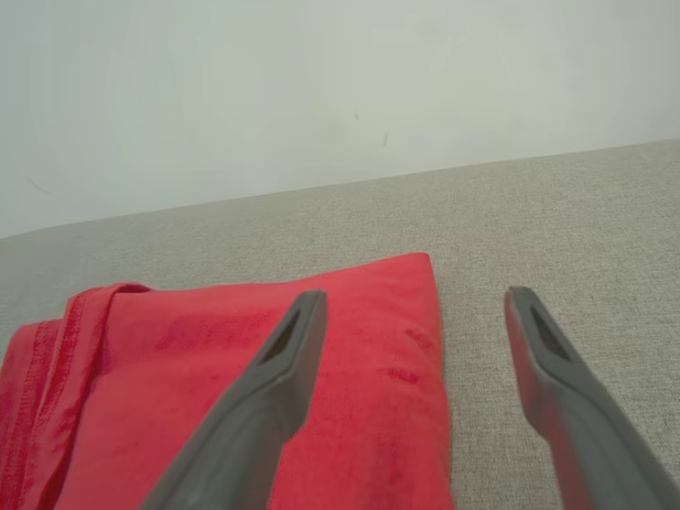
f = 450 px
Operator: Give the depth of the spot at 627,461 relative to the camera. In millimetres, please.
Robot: The depth is 57 mm.
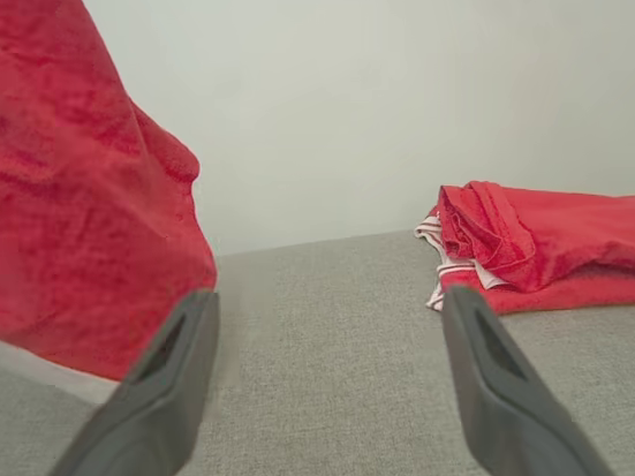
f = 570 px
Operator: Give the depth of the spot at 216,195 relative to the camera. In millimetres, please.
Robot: The depth is 645 mm.
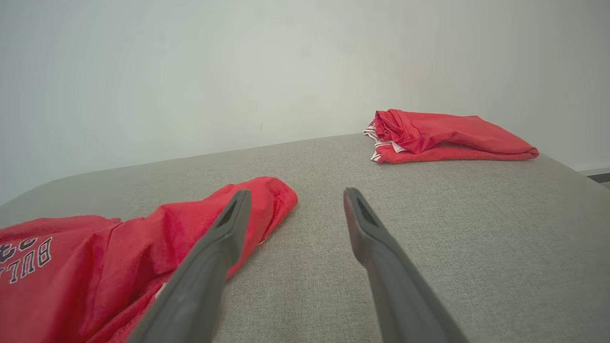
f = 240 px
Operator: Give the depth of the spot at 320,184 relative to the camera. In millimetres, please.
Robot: The depth is 310 mm.
